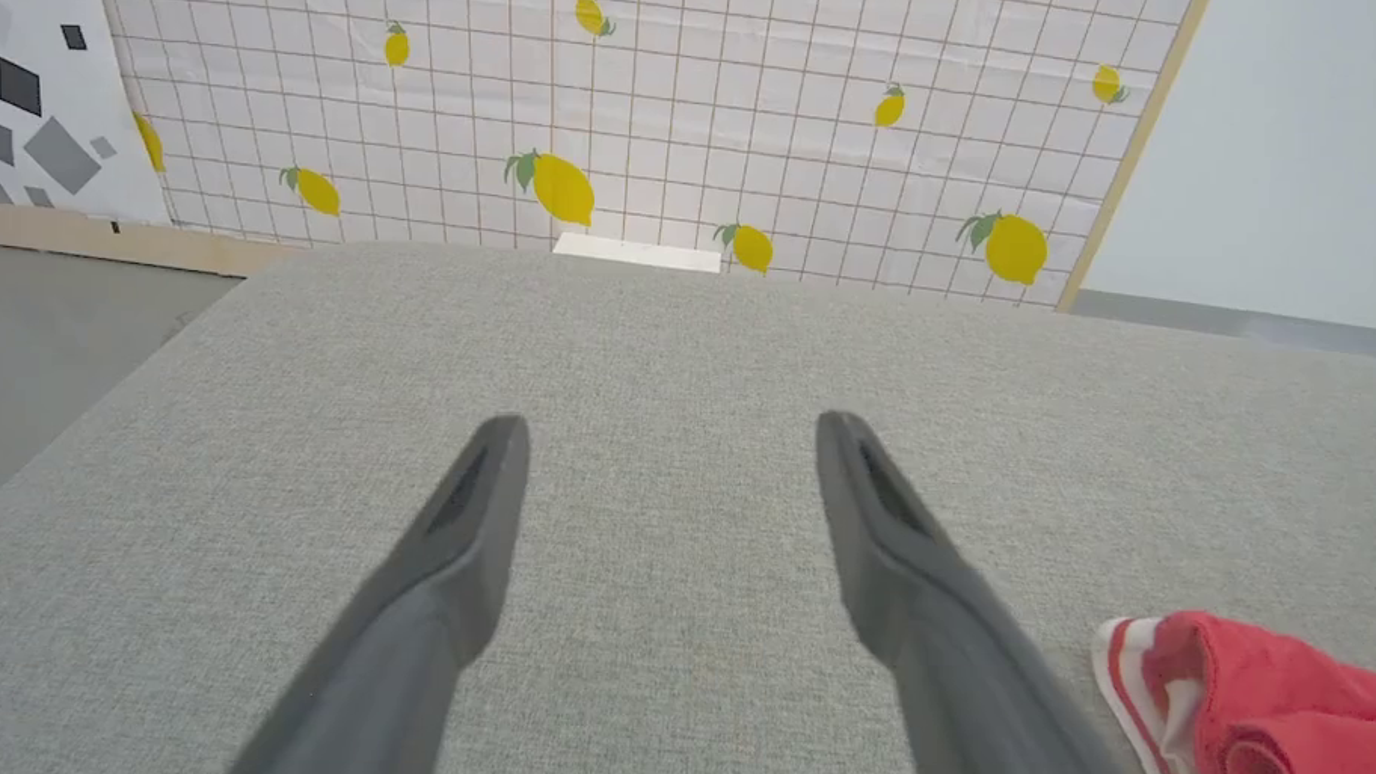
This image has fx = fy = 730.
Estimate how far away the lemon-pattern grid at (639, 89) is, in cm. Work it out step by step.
True size: about 127.5 cm
Endpoints: (129, 89), (1151, 89)
Size in pixels = 1151 - 129 = 1022 px
Distance = focal length * true size / size in pixels = 730 * 127.5 / 1022 = 91.1 cm
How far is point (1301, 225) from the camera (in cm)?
107.0
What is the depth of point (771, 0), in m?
0.818
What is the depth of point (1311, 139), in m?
1.001
